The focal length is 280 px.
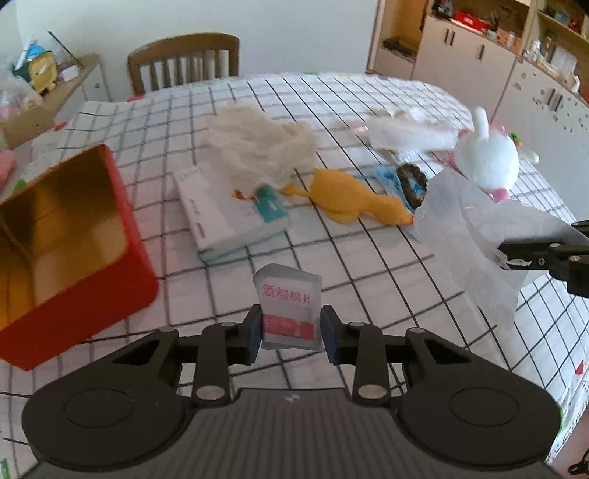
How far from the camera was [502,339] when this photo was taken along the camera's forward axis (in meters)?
0.197

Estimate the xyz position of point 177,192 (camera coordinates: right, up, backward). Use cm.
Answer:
(-12.6, 5.8, -28.4)

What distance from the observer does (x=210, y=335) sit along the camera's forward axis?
9.2cm

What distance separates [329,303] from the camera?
8.53 inches

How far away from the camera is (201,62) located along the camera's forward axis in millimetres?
897

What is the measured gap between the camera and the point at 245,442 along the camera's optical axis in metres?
0.044

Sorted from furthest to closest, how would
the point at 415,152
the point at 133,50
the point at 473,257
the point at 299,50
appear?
the point at 299,50, the point at 133,50, the point at 415,152, the point at 473,257

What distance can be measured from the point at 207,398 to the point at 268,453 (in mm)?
22

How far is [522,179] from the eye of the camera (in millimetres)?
376

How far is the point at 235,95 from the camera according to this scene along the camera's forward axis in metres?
0.445

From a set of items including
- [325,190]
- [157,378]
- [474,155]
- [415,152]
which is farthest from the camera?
[415,152]

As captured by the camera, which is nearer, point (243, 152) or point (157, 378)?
point (157, 378)

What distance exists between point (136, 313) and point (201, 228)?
93 millimetres

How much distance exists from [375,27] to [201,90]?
9.590 feet

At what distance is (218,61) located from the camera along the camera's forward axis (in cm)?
88.8

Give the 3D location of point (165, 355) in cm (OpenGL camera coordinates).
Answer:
(-3.8, -3.4, -7.3)

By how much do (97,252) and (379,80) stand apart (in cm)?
66.7

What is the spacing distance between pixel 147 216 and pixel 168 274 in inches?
3.23

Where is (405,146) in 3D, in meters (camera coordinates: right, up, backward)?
(0.149, 0.130, -0.322)

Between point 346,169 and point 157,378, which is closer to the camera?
point 157,378

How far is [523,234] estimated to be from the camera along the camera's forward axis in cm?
13.6

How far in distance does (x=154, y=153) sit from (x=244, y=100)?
192mm

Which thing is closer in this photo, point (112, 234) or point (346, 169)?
point (112, 234)
